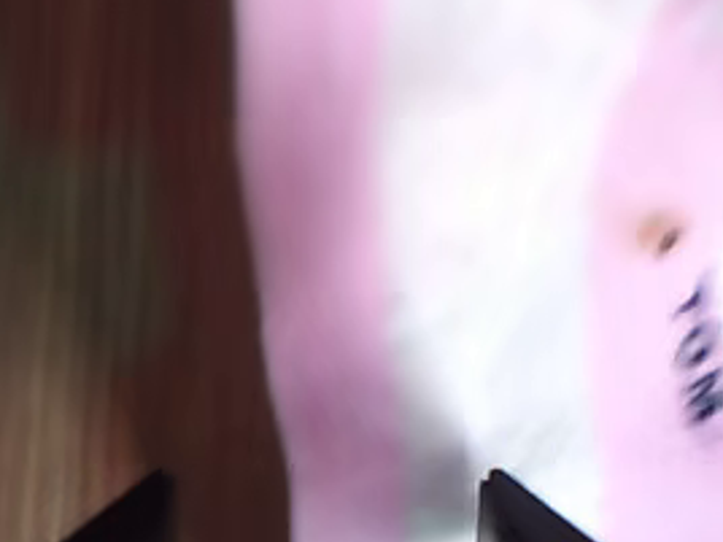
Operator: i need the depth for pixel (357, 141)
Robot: 16.0 cm
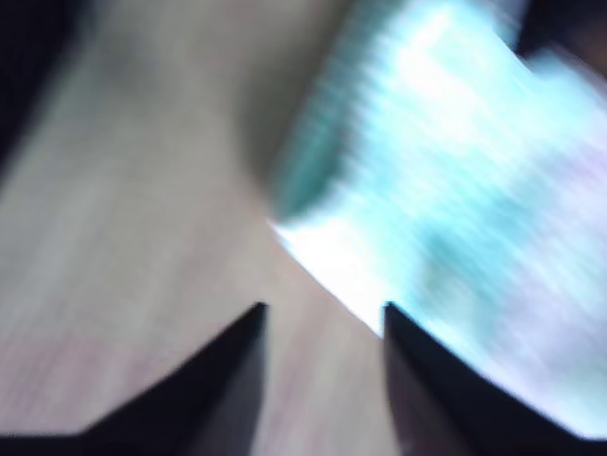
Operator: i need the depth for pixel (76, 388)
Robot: 15.4 cm
